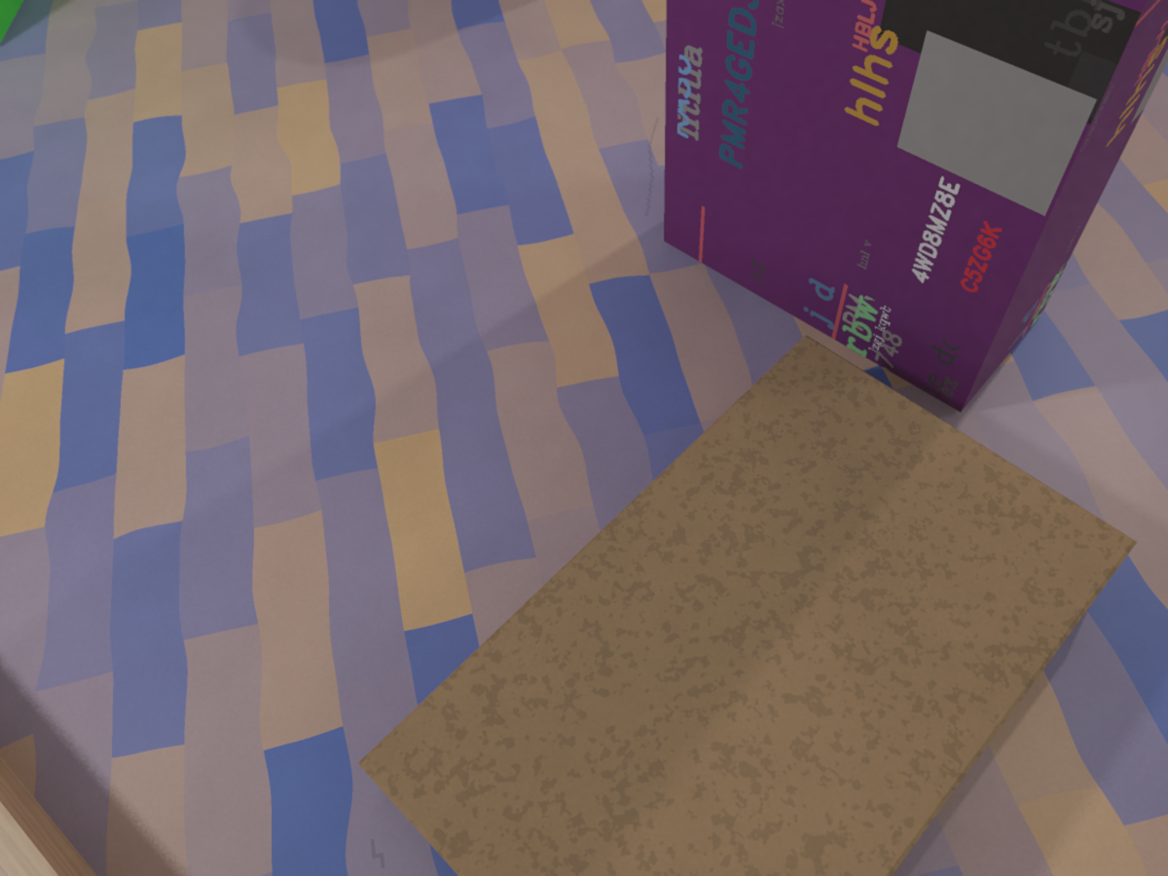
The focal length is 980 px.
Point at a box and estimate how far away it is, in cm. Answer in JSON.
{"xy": [759, 651], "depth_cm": 18.8}
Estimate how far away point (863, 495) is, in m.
0.206
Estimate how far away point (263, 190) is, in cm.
30.1
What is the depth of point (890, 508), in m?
0.204
